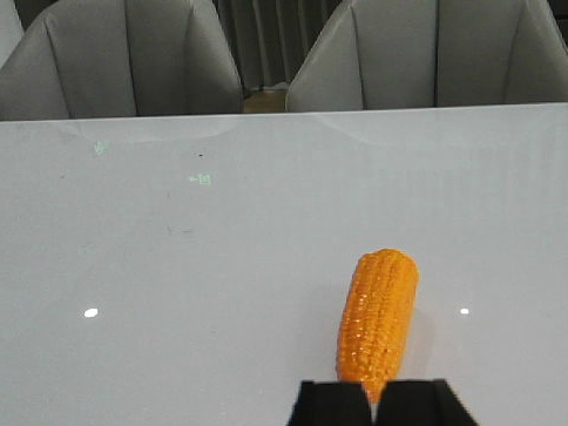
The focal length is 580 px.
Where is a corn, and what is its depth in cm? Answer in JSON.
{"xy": [377, 313], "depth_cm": 35.5}
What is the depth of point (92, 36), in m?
1.12
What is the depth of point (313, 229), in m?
0.55
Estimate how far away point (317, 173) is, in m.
0.67
